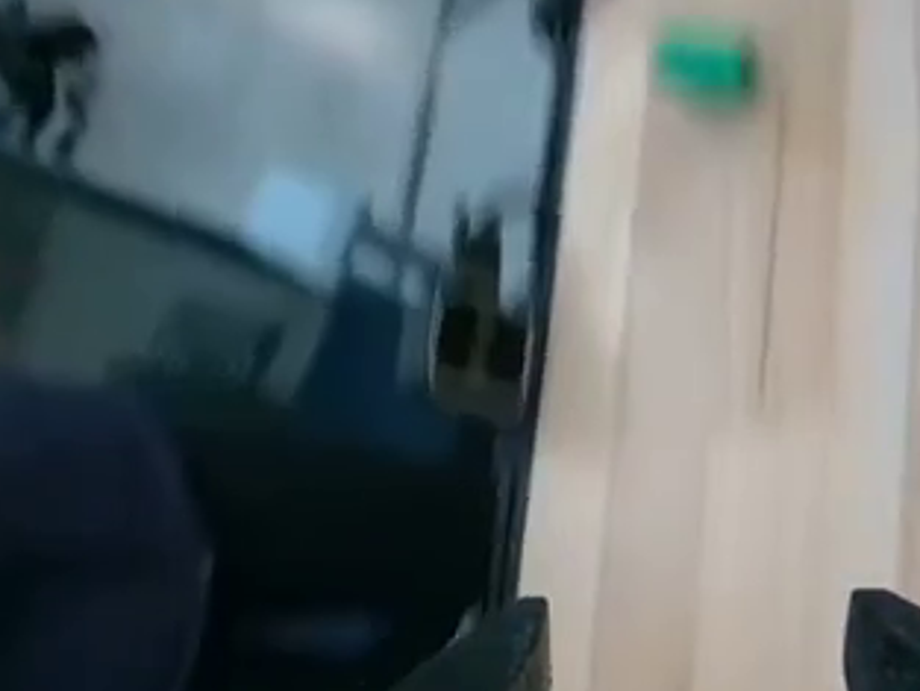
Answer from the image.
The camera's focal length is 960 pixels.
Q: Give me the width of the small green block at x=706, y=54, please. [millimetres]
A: 35
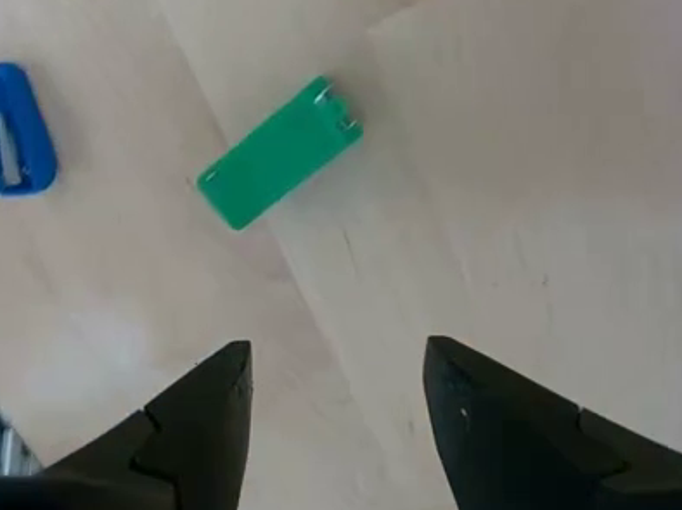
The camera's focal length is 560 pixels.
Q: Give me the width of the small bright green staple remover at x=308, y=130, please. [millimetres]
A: 16
